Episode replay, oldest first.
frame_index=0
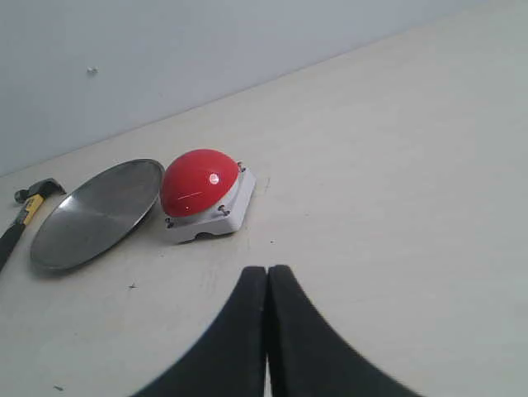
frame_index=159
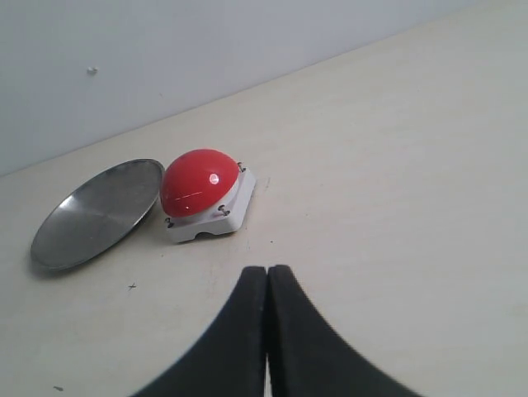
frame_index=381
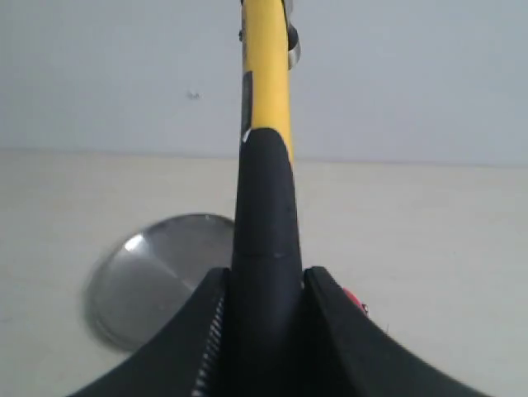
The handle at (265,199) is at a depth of 109mm.
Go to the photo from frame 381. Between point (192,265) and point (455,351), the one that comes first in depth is point (455,351).
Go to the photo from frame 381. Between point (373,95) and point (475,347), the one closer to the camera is point (475,347).
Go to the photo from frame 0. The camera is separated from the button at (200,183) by 407mm.
